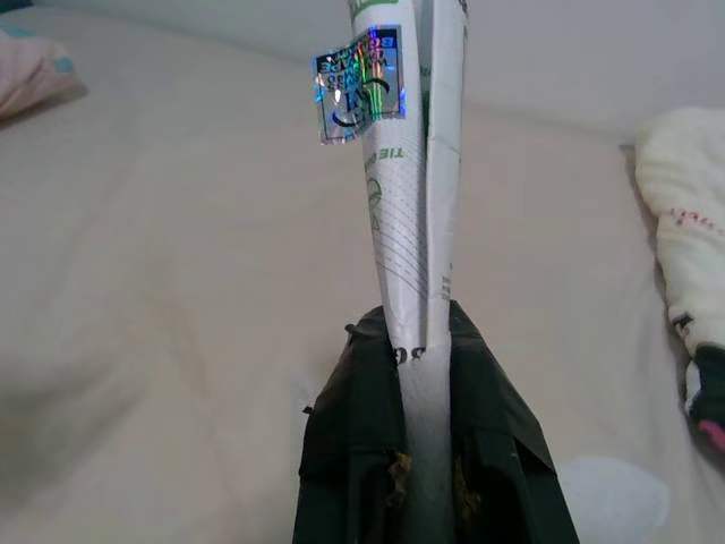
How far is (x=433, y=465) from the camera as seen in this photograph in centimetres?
7.2

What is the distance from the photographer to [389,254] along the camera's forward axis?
0.267ft

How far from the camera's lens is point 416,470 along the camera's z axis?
0.072m

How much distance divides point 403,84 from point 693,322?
0.464 meters

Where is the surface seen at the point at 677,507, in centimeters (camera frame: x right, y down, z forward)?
(23.5, 17.9, 34.8)

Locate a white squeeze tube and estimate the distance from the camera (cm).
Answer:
(409, 215), 8.2 cm

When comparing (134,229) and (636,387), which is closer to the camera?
(636,387)

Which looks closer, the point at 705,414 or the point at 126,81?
the point at 705,414

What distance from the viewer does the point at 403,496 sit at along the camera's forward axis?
64 millimetres

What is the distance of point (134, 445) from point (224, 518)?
3.66 inches

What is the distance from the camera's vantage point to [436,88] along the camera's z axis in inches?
3.52

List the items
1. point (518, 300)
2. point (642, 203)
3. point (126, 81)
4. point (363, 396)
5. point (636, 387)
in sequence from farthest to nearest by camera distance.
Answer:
1. point (126, 81)
2. point (642, 203)
3. point (518, 300)
4. point (636, 387)
5. point (363, 396)

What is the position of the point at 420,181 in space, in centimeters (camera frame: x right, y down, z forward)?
(1.0, -1.6, 8.5)

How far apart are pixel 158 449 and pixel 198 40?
809 millimetres

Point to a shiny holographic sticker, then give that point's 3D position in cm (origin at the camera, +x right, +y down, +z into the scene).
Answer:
(360, 68), at (-0.1, -4.0, 9.2)

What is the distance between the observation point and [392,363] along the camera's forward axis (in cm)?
7.6

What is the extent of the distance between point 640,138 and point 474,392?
74.7 cm

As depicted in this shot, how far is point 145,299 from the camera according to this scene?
1.474ft

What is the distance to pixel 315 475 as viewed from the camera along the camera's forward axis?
6.3cm
